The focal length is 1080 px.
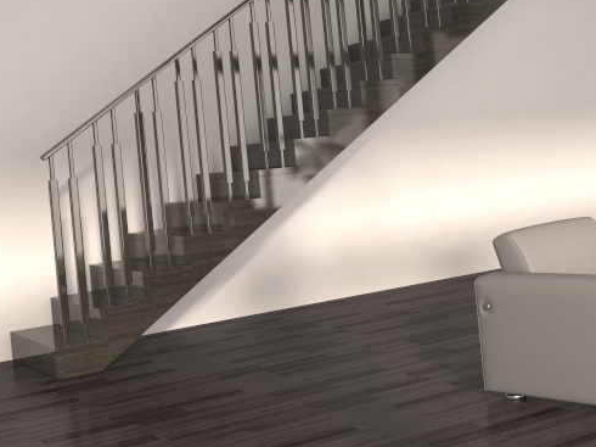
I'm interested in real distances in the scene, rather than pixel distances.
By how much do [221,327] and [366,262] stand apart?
143 cm

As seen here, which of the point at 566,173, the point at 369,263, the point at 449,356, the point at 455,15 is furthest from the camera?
the point at 566,173

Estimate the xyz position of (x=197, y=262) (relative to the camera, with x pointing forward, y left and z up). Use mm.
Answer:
(6734, 611, -233)

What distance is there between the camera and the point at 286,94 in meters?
8.12

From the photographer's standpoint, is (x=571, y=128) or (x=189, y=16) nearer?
(x=189, y=16)

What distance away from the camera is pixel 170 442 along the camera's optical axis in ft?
15.3

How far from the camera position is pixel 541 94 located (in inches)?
368

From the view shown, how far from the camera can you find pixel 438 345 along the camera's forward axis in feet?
20.0

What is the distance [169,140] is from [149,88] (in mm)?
396

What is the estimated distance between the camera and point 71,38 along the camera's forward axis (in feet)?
24.1

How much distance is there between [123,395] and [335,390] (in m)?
1.16

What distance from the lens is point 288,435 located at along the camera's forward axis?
15.0 feet

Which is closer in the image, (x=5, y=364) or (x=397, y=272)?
(x=5, y=364)

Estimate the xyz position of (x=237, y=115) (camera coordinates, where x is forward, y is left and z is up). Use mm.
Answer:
(6850, 381, 687)

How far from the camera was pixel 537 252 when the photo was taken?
4.76 metres

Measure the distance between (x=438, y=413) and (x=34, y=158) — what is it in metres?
3.71

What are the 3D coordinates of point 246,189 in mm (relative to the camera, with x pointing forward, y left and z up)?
(6895, 325, 219)

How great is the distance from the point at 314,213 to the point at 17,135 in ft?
7.50

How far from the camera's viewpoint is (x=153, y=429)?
16.2 ft

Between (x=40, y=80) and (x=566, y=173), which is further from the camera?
(x=566, y=173)

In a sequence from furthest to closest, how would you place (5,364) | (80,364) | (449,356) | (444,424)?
(5,364) → (80,364) → (449,356) → (444,424)

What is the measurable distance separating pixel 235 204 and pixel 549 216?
143 inches

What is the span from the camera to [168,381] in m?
5.94
